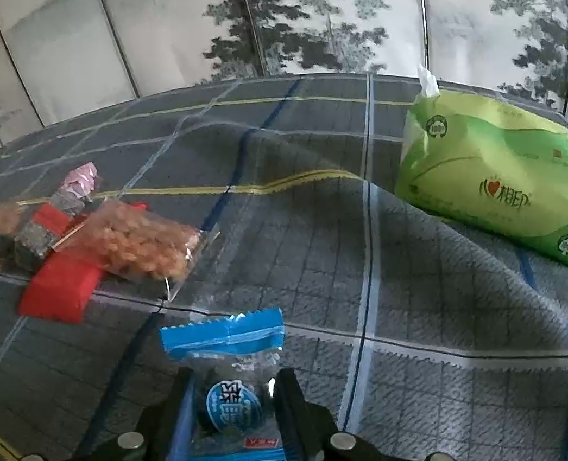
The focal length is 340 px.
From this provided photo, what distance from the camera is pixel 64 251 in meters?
0.20

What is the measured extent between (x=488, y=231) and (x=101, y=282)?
250 millimetres

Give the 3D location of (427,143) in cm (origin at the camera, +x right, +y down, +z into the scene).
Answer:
(8.9, -5.5, 18.9)

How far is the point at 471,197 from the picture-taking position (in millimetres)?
179

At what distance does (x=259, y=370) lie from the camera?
102 millimetres

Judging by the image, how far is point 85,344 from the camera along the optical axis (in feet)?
0.51

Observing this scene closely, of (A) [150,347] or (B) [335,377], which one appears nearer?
(B) [335,377]

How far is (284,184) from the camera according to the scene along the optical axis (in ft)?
0.78

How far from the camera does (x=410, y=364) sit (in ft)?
0.43

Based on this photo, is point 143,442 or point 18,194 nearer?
point 143,442

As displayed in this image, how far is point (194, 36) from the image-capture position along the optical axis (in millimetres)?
904

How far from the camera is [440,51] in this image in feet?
2.71

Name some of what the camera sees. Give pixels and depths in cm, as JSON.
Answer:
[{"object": "blue-ended candy wrapper", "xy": [226, 347], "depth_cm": 10.5}, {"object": "matt woven checked cloth", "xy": [429, 305], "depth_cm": 14.8}, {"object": "green tissue pack", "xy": [495, 184], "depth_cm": 16.7}]

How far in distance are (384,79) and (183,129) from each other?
0.31 meters

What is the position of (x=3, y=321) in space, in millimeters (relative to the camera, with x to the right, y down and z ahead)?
(-206, 60, 177)

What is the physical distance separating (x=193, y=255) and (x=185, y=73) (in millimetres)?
1018

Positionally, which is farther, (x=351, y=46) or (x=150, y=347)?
(x=351, y=46)

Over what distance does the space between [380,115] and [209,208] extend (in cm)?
23.6
